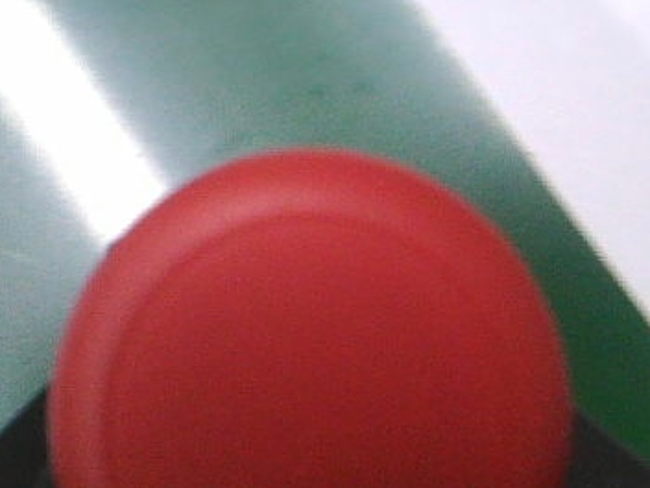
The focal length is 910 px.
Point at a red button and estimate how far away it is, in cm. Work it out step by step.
Pixel: (309, 400)
Edges: (54, 376), (565, 376)
Apparent span = 565 - 54 = 511 px
Actual span ~ 4.0 cm
Depth = focal length * actual span / apparent span = 910 * 4.0 / 511 = 7.1 cm
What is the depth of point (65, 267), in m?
0.186
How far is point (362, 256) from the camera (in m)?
0.068
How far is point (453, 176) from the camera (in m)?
0.195
